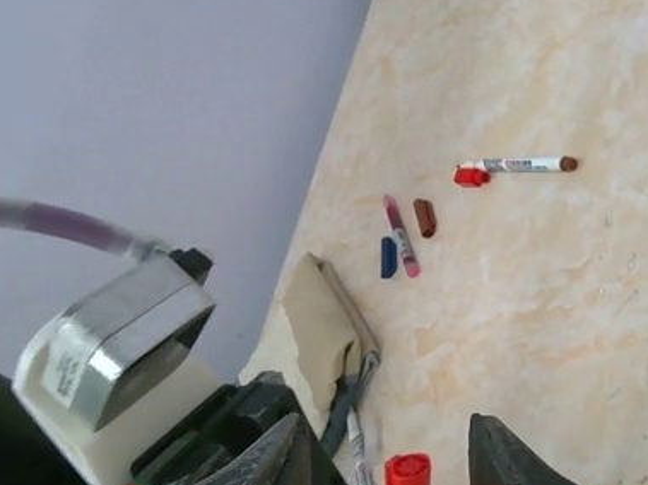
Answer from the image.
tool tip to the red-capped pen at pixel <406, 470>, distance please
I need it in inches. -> Around 1.7 inches.
